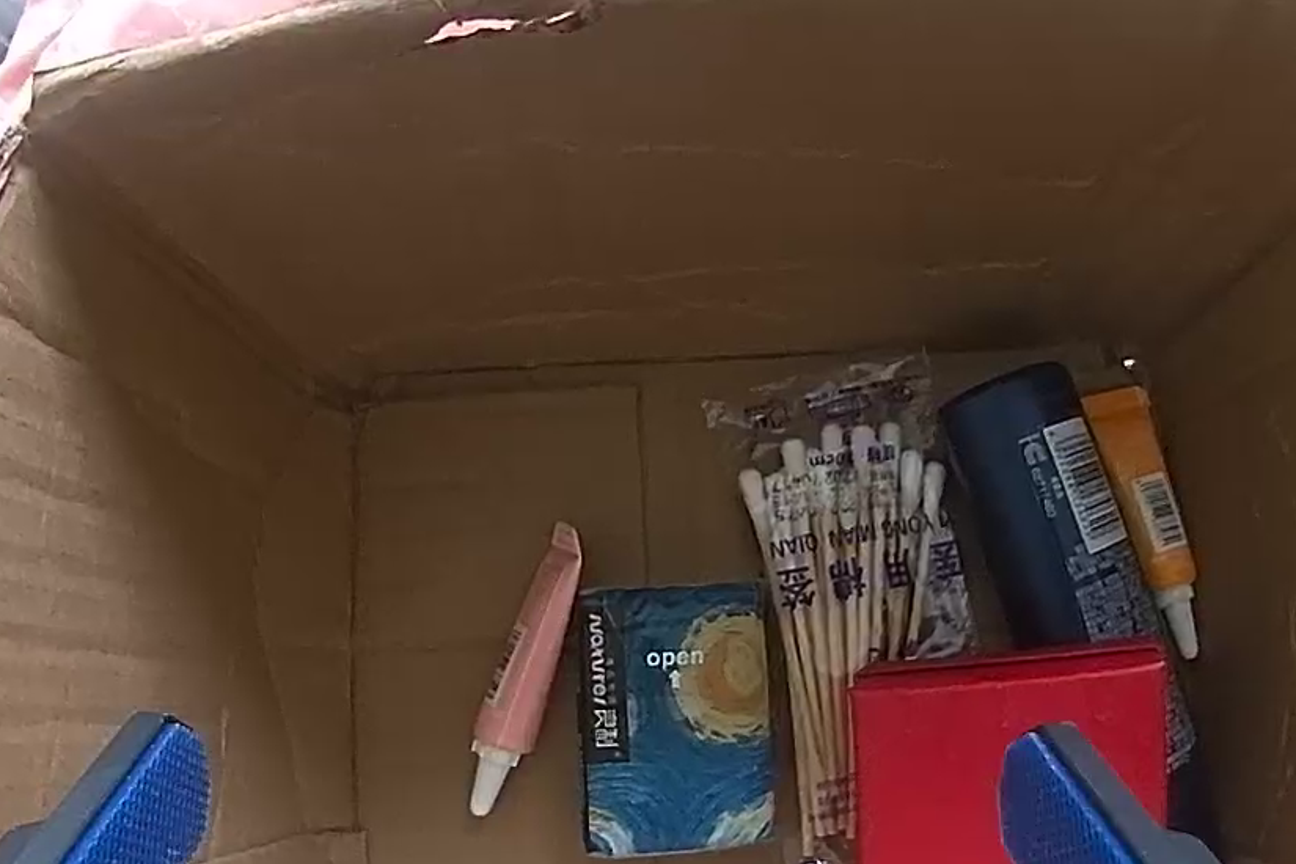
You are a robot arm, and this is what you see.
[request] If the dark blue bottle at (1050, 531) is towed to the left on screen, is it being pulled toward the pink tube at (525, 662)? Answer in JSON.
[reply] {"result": "yes"}
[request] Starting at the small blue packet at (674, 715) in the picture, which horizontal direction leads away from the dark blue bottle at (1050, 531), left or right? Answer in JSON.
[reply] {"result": "left"}
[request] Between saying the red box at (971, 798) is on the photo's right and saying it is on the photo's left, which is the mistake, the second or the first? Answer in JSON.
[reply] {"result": "the second"}
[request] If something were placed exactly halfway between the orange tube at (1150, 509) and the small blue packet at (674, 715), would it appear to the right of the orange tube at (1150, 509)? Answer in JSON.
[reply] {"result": "no"}
